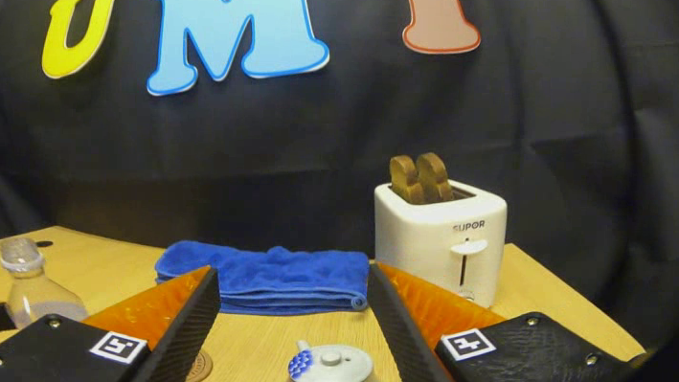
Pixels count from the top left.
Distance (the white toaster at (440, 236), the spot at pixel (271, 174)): 32.1 centimetres
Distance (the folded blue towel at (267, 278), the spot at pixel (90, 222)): 49.8 centimetres
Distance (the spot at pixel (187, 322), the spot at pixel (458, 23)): 61.1 centimetres
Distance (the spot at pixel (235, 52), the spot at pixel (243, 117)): 13.6 centimetres
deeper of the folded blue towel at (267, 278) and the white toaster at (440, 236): the folded blue towel
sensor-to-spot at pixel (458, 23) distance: 46.1 centimetres
